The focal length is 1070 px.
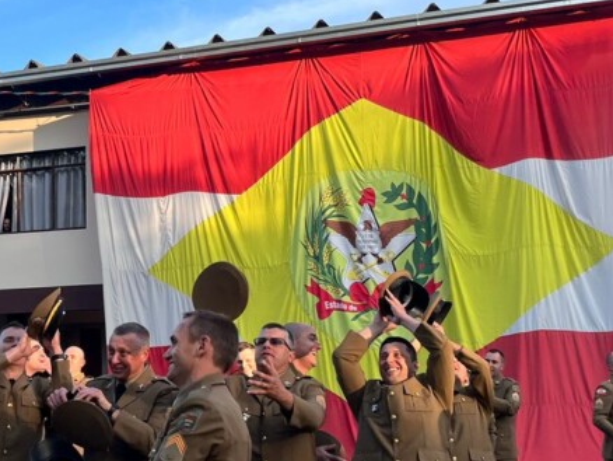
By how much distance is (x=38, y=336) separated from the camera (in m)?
5.22

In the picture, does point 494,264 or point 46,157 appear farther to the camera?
point 46,157

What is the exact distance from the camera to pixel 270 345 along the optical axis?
6.14 meters

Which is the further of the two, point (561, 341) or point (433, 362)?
point (561, 341)

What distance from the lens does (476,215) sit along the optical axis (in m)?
16.0

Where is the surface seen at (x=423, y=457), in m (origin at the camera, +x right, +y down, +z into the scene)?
(0.62, 1.22, 5.91)

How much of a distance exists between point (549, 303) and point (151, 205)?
6282 millimetres

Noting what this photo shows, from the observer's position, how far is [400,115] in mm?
16582

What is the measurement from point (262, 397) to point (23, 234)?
13.6m

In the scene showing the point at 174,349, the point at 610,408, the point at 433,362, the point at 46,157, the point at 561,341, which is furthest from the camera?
the point at 46,157

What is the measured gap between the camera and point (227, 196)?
671 inches

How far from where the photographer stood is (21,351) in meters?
5.63

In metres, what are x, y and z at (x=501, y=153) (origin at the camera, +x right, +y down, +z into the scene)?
(2.81, -1.13, 16.08)

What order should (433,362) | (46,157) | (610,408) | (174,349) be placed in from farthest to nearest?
(46,157), (610,408), (433,362), (174,349)

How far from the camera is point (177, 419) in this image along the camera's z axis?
3985 millimetres

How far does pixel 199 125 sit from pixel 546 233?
5628 mm

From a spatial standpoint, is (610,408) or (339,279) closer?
(610,408)

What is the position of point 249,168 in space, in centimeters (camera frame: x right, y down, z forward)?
(-91, -98, 1703)

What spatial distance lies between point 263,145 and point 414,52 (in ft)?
8.92

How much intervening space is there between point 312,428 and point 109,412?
1.16 meters

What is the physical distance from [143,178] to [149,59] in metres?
2.03

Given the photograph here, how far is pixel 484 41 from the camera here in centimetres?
1643

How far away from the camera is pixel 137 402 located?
6197mm
